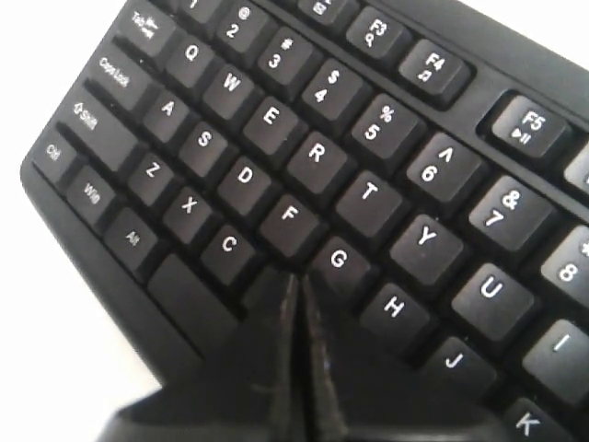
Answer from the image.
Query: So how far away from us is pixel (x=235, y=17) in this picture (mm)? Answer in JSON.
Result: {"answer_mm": 147}
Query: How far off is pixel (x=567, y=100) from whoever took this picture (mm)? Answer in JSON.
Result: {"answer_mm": 112}
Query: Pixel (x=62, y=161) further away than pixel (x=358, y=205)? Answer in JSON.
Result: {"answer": true}
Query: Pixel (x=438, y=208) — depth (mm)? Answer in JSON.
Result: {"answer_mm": 118}
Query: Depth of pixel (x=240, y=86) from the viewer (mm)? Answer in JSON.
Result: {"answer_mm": 143}
